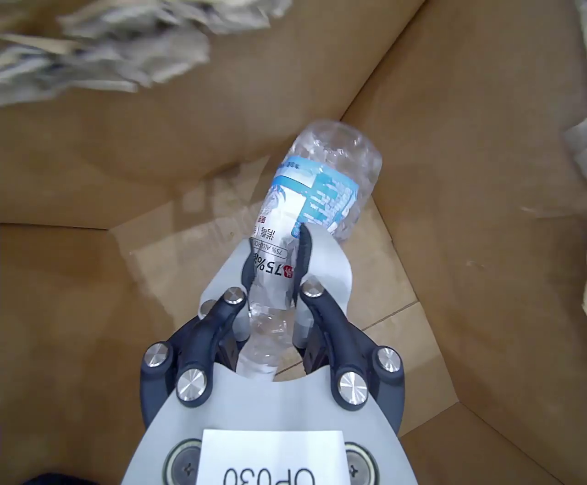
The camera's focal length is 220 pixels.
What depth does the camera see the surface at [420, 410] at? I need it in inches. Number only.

7.6

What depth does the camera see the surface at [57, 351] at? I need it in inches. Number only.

4.0

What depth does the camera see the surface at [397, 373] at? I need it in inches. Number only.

2.5

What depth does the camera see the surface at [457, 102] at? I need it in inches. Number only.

3.4

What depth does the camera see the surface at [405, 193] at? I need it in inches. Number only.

5.8

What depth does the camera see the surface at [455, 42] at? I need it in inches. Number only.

3.0

